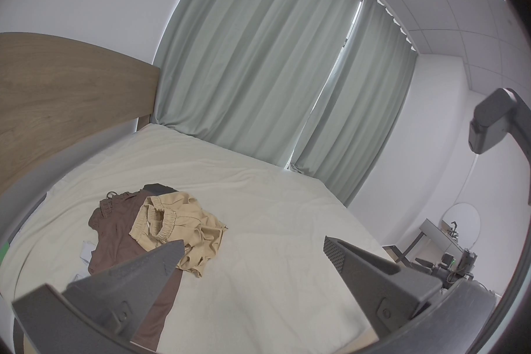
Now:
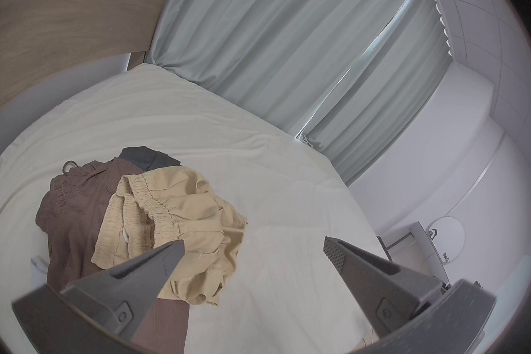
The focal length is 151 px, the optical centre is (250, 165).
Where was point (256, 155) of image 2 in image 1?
[242, 186]
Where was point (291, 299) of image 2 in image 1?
[265, 285]
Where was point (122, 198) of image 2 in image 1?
[147, 206]
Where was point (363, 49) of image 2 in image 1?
[325, 77]
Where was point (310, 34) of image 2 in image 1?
[276, 79]
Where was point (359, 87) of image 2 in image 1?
[331, 111]
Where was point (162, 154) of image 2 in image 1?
[169, 188]
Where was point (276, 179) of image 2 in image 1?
[258, 202]
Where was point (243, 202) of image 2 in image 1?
[227, 217]
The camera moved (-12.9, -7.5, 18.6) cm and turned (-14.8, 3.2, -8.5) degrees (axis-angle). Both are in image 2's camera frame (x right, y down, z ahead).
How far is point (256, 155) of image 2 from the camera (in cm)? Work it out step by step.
Same point in image 1: (242, 186)
Lens distortion: small
Without the rotation = (242, 186) rotated by (14.8, -3.2, 8.5) degrees = (233, 145)
Shift in x = 233 - 256 = -23 px
Pixels from centre = 233 - 250 = -17 px
Depth = (focal length * move right - pixels from centre * move ahead) / shift = (151 * (-12.9) - (-17) * 18.6) / (-23) = (-1947.9 - (-316.2)) / (-23) = -1631.7 / (-23) = 70.9 cm
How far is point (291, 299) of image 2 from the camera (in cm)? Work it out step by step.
Same point in image 1: (265, 285)
Lens distortion: too large to triangulate
Depth ~ 30.0 cm
